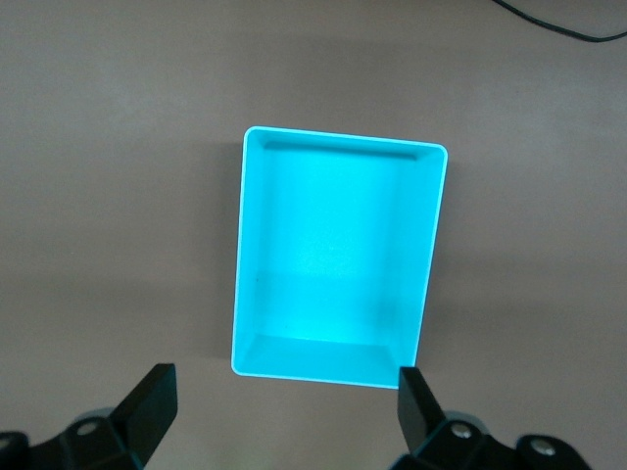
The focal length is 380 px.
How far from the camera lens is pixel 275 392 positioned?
61.1 centimetres

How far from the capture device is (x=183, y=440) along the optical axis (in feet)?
2.065

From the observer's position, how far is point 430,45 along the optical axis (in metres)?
0.513

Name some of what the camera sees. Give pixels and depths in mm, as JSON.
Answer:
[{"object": "empty turquoise bin", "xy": [243, 255], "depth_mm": 485}]

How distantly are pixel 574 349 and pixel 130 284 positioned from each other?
69.9 centimetres

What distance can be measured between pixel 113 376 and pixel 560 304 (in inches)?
28.19

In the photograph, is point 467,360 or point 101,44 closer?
point 101,44

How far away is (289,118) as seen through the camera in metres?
0.532

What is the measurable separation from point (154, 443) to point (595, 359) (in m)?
0.691

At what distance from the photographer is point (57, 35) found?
51.5 centimetres

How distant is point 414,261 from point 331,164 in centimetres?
17.9

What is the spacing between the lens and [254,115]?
0.532 m

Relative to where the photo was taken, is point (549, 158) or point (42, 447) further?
point (549, 158)

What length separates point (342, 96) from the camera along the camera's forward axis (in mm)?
526

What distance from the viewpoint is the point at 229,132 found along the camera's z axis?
53.6 cm

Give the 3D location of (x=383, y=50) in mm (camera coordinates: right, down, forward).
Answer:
(92, -254, 515)

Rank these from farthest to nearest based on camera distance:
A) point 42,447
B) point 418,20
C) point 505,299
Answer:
1. point 505,299
2. point 418,20
3. point 42,447

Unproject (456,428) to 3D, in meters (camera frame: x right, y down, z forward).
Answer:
(0.039, 0.053, 0.105)
